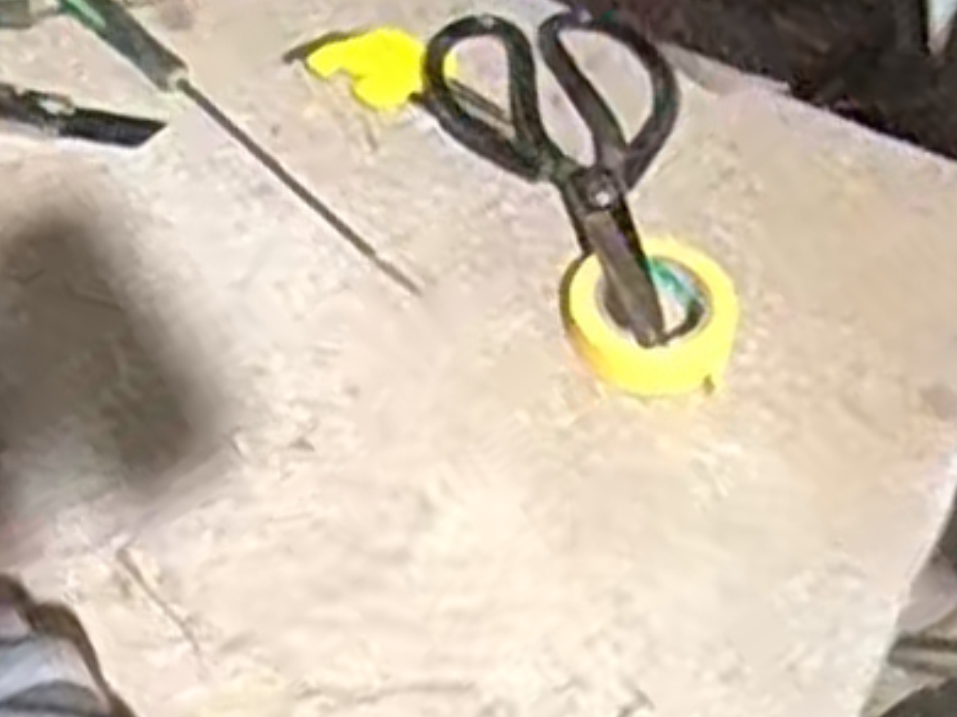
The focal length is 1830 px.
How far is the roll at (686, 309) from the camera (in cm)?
69.2
